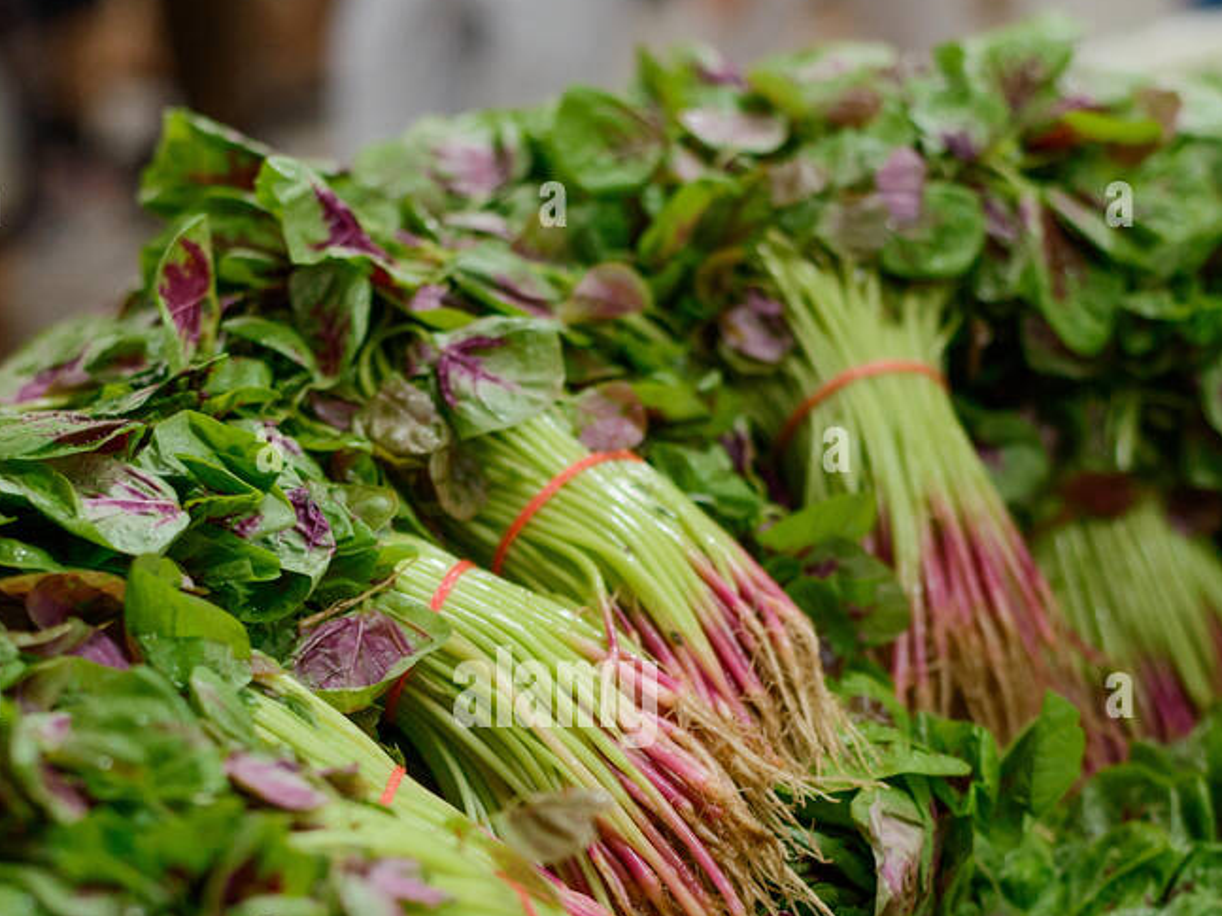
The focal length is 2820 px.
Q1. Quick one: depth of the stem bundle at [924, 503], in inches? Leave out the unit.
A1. 29.7

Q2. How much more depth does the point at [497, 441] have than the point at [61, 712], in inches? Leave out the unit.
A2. 5.1

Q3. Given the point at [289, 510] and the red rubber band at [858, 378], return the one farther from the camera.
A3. red rubber band at [858, 378]

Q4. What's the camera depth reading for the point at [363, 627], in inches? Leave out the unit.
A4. 25.8

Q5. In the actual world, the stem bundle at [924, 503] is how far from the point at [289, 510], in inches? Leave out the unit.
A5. 7.5

